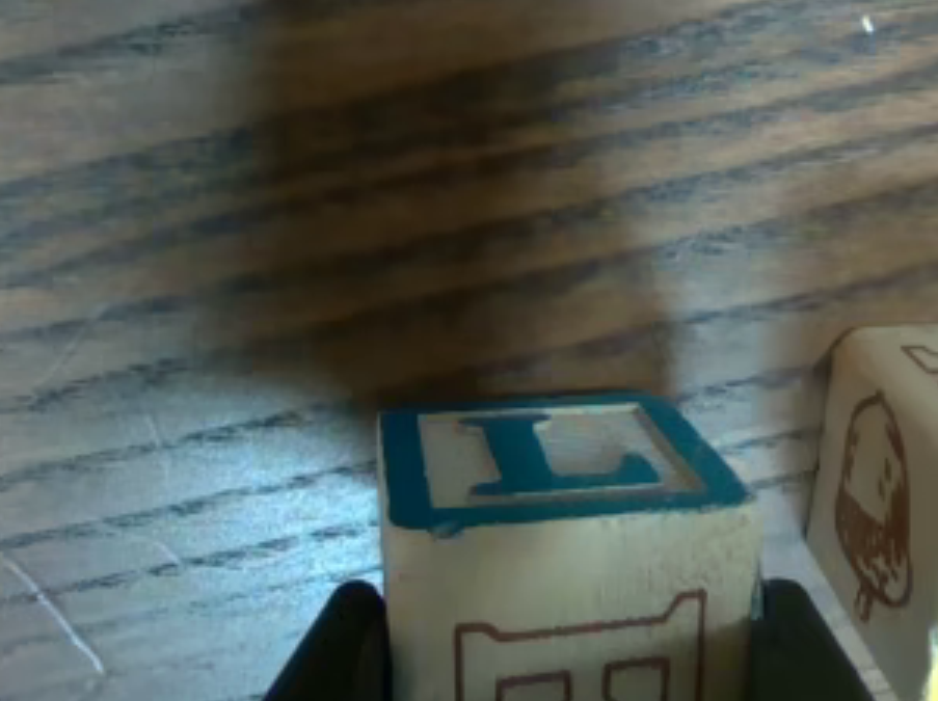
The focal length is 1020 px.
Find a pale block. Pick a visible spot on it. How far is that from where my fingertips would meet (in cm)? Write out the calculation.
Where the fingertips would meet: at (544, 644), depth ≈ 9.5 cm
Pale block: at (568, 528), depth ≈ 7.9 cm
Ahead = object depth − fingertip depth = 7.9 − 9.5 = -1.6 cm
Right of the fingertips ≈ 0.2 cm
Down from the fingertips ≈ -1.5 cm
Distance = √(ahead² + right² + down²) = √((-1.6)² + 0.2² + (-1.5)²) = 2.2 cm
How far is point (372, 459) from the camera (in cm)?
11.1
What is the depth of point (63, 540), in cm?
11.0
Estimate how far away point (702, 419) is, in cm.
11.5
